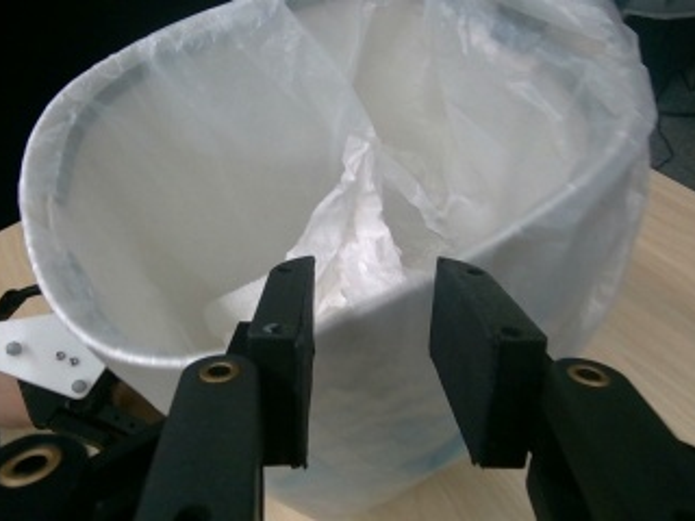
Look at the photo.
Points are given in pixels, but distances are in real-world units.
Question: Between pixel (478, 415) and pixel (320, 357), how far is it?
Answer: 33 mm or so.

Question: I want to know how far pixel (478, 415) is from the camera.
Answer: 77 mm.

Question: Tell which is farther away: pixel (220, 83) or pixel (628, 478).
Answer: I think pixel (220, 83).

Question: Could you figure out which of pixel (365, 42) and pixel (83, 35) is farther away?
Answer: Pixel (83, 35) is farther.

